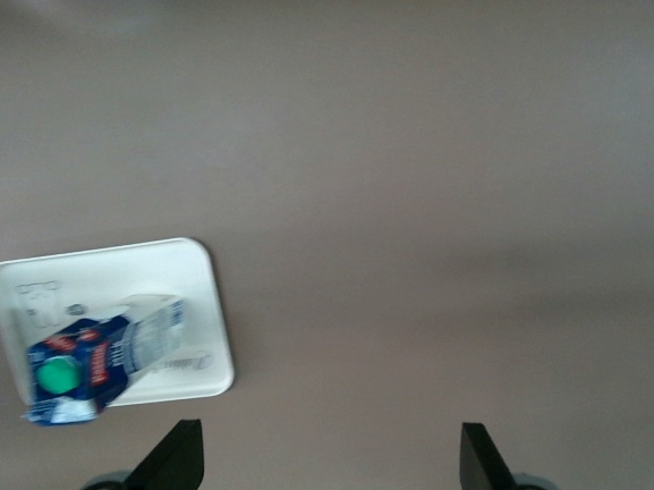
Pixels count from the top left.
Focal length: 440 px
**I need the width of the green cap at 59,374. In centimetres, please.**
3.9 centimetres

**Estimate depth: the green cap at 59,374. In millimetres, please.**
396 millimetres

